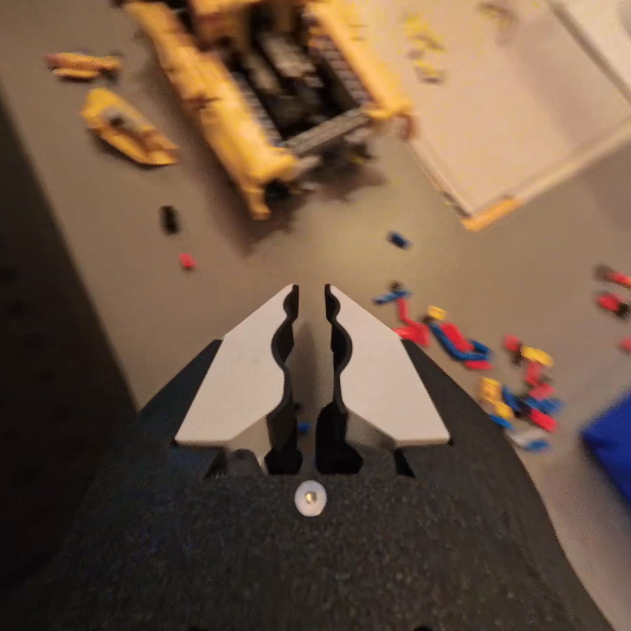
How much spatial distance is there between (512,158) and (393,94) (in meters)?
0.123

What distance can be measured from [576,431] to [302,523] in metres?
0.230

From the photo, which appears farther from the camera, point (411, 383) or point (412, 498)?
point (411, 383)

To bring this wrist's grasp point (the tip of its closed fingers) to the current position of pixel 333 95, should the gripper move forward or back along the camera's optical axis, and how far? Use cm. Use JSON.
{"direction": "forward", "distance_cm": 2.5}

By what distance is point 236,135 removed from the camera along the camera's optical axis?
0.145m

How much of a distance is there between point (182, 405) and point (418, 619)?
2.52 inches

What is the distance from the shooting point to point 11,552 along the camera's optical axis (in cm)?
12.7

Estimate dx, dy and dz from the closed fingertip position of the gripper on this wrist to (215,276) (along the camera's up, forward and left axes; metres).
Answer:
(0.011, 0.028, 0.067)

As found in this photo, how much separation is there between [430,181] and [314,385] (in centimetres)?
17.6

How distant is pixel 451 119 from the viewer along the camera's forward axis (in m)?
0.212

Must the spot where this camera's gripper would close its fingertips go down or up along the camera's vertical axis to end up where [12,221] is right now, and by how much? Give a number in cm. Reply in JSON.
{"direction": "up", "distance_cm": 4.1}

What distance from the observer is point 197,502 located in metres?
0.049

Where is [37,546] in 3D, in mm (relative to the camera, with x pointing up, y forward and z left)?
(-112, 129, 135)

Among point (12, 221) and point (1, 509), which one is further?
point (12, 221)

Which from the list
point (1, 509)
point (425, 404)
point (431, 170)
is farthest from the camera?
point (431, 170)

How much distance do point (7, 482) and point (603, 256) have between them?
403mm

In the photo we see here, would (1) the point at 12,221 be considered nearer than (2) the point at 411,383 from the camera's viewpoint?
No

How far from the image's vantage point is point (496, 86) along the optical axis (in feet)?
0.722

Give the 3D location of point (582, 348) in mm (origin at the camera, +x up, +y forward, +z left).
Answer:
(-24, 191, -192)

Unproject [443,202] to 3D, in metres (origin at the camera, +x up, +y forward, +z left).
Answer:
(0.086, 0.202, -0.098)

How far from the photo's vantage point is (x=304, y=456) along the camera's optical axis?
166 millimetres

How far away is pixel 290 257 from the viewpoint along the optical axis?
0.611 feet

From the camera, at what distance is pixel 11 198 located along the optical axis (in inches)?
6.38

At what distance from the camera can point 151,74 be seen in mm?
200

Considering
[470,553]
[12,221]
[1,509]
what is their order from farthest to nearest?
[12,221]
[1,509]
[470,553]

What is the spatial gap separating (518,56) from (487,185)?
0.129 meters

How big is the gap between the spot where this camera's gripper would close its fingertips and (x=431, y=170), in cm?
14.3
